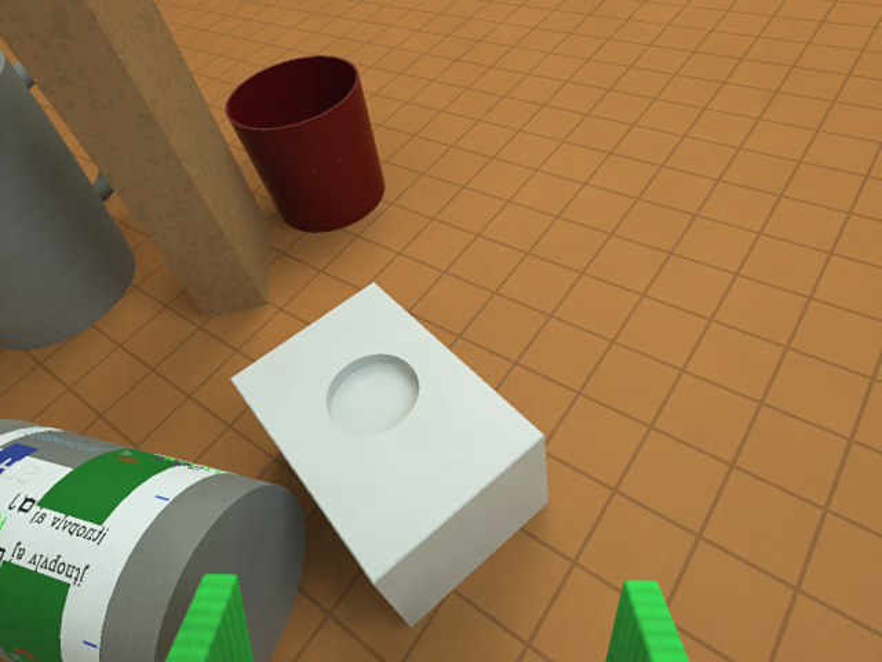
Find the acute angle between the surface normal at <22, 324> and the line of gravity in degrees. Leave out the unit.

84

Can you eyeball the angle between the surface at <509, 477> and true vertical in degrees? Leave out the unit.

0

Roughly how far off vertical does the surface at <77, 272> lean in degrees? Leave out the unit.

6

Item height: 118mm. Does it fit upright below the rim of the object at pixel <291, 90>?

No

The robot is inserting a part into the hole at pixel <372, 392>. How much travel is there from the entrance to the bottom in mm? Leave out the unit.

5

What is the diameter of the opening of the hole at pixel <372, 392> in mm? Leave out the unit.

28

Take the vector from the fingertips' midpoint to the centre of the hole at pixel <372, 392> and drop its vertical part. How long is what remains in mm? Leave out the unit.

70

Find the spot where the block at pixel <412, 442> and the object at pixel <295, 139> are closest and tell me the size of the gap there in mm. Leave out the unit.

90

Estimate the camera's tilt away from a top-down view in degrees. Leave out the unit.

40

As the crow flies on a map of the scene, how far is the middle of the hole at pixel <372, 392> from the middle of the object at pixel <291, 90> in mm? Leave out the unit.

165

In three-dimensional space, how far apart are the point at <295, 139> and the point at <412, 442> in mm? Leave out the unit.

154

